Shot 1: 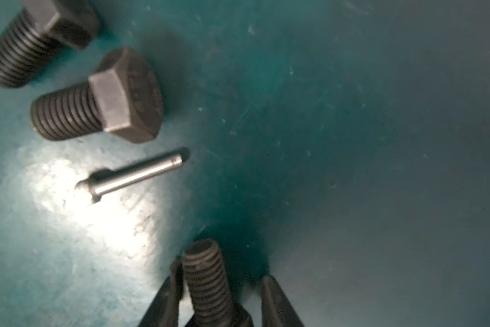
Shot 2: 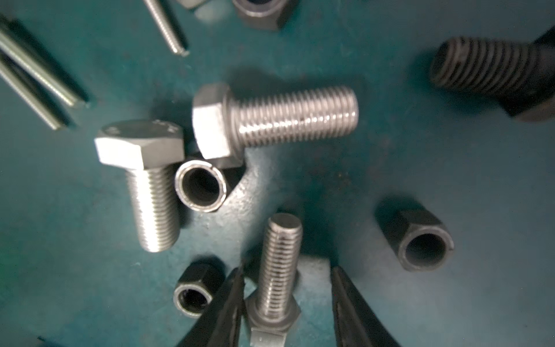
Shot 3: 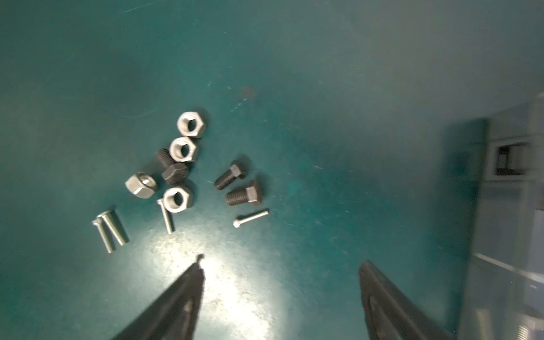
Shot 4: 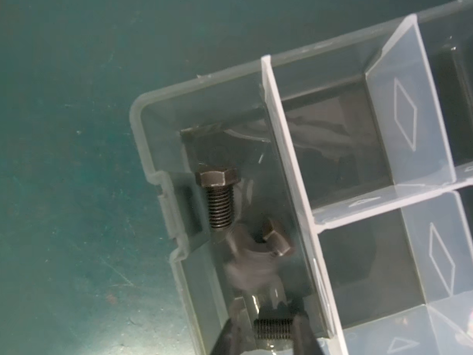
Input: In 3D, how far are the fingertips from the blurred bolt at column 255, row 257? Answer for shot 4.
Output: approx. 7.2 cm
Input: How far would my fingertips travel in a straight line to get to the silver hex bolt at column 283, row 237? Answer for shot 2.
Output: approx. 3.0 cm
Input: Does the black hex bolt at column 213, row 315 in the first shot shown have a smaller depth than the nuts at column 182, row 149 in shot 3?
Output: yes
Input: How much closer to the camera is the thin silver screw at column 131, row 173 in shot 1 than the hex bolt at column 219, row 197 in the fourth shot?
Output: 7.0 cm
